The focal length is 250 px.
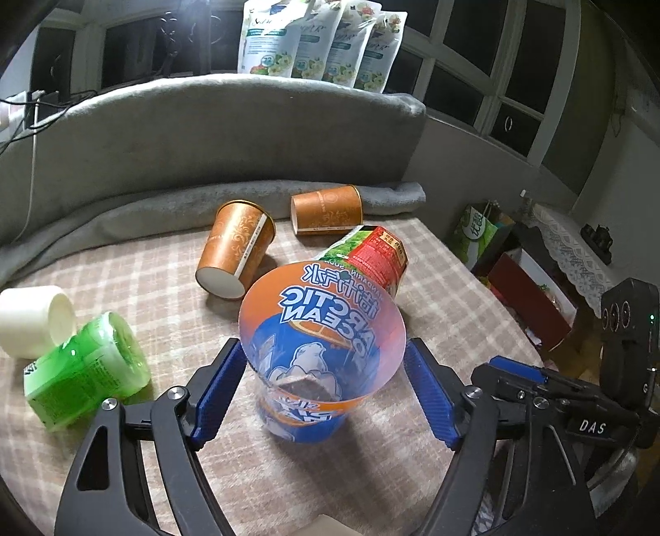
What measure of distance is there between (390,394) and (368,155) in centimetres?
36.3

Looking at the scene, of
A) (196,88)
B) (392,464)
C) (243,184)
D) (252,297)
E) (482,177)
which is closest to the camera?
(252,297)

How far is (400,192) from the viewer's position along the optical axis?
0.423 metres

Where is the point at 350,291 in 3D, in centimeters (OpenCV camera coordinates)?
(1.1, 0.8, 11.6)

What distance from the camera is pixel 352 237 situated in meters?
0.230

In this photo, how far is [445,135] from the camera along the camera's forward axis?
1.392 ft

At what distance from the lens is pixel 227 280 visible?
0.217 metres

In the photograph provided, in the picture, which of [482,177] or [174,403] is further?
[482,177]

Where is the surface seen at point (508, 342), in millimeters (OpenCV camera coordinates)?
(246, 92, 267)

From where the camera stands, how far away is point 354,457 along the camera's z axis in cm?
15.7

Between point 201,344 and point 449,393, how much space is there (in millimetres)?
203

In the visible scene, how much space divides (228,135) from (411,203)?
0.318 meters

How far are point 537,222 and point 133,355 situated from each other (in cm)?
125.0

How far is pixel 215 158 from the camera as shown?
294 millimetres

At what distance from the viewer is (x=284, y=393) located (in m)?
0.088

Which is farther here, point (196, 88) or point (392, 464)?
point (196, 88)

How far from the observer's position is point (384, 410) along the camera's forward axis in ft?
0.624

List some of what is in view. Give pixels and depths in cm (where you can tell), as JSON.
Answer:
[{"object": "plaid mat", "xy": [123, 288], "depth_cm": 21.9}, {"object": "cup", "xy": [319, 350]}]
